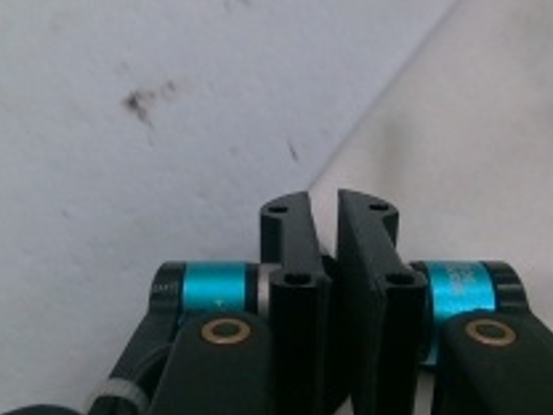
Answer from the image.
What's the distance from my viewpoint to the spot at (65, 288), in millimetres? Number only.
118
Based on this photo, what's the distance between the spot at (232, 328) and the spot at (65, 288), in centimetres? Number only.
5.7
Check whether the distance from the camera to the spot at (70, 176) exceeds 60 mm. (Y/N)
Y
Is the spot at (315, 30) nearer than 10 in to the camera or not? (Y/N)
Y
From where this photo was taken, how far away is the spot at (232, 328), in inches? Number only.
2.9
